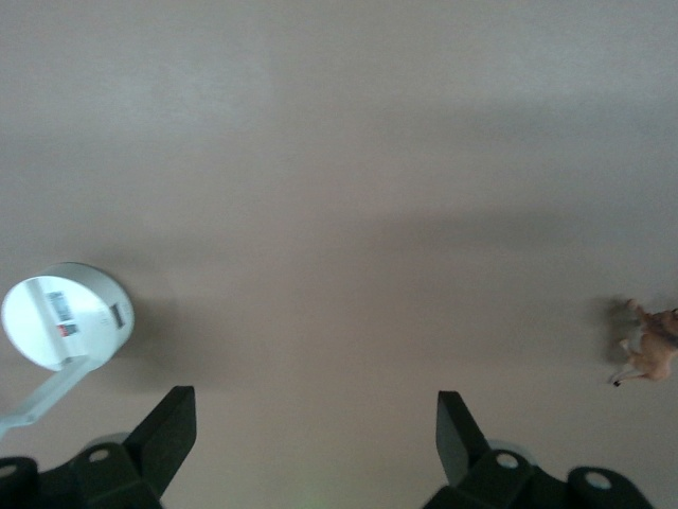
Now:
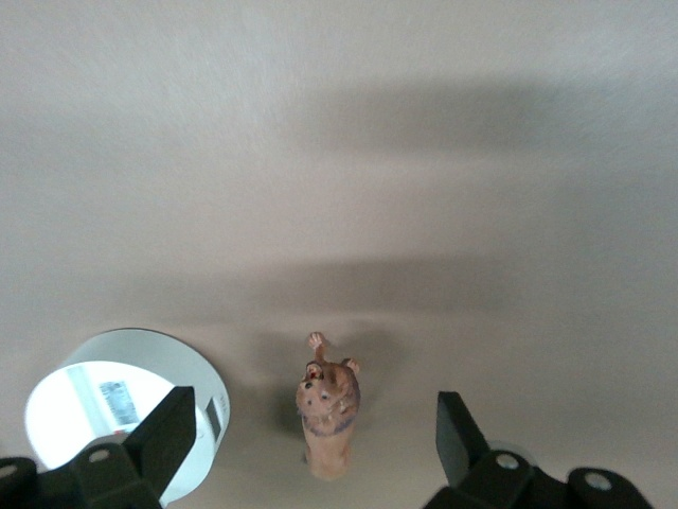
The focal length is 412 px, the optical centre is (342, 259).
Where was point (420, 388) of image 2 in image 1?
[248, 300]
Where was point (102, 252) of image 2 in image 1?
[49, 215]
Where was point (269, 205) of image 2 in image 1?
[144, 186]
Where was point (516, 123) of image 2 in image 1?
[274, 138]
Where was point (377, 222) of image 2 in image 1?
[206, 195]
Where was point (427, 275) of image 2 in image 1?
[240, 226]
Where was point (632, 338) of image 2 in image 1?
[370, 265]
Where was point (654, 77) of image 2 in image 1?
[343, 114]
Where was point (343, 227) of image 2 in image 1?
[188, 198]
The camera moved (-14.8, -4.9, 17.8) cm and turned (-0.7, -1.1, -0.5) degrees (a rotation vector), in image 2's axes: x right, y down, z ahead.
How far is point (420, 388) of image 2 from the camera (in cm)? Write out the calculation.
Match in image 1: (248, 300)
Lens distortion: small
With the camera's turn undone = (248, 300) rotated by (0.7, 1.1, 0.5) degrees = (256, 294)
Disparity in x = 256 - 420 = -164 px
Pixels from centre = 256 - 342 = -86 px
Depth = (focal length × move right - pixels from centre × move ahead) / disparity = (412 × (-14.8) - (-86) × 17.8) / (-164) = (-6097.6 - (-1530.8)) / (-164) = -4566.8 / (-164) = 27.8 cm
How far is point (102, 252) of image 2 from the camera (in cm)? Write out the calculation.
Match in image 1: (49, 215)
Lens distortion: small
With the camera's turn undone = (49, 215) rotated by (0.7, 1.1, 0.5) degrees = (61, 208)
Disparity in y = 208 - 252 = -44 px
Pixels from centre = 208 - 259 = -51 px
Depth = (focal length × move down - pixels from centre × move ahead) / disparity = (412 × (-4.9) - (-51) × 17.8) / (-44) = (-2018.8 - (-907.8)) / (-44) = -1111 / (-44) = 25.2 cm
